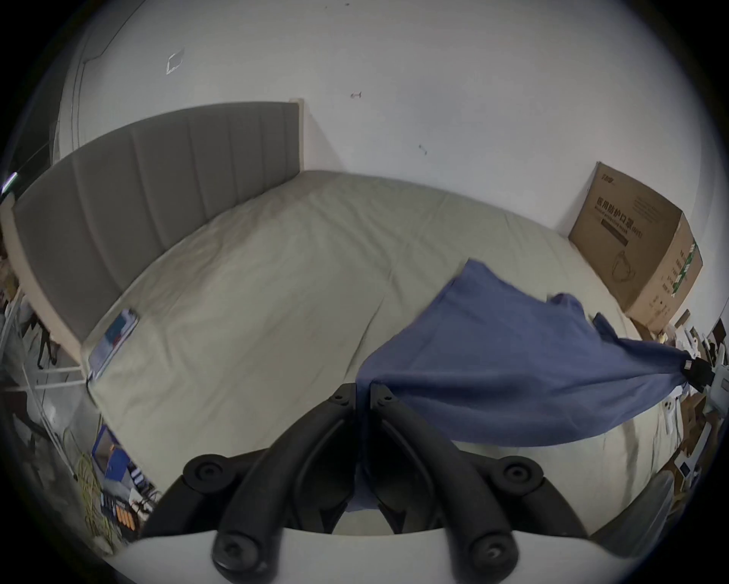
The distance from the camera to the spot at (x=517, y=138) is 64.0 cm.
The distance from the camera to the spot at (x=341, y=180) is 82.9 cm.
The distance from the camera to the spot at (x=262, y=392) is 21.2 cm.
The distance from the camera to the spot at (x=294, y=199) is 62.8 cm.
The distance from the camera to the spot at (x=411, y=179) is 92.9 cm.
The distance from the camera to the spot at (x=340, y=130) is 83.4 cm.
